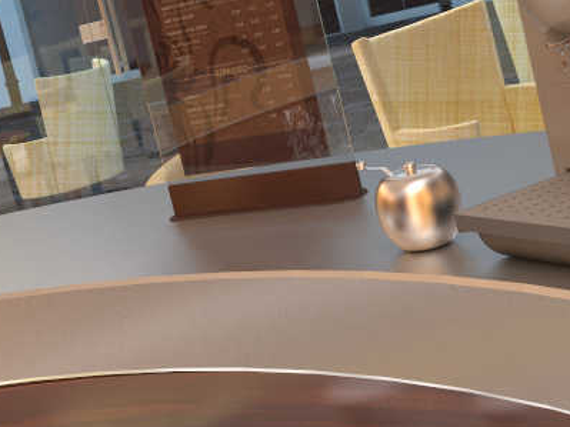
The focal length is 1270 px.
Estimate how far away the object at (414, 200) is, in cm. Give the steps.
Endpoints: (357, 163), (452, 239)
Real size ≈ 10.8 cm
Size in pixels = √((452 − 357)² + (239 − 163)²) = 122 px
Distance from the camera = focal length × real size ÷ size in pixels = 1270 × 10.8 ÷ 122 = 112.4 cm
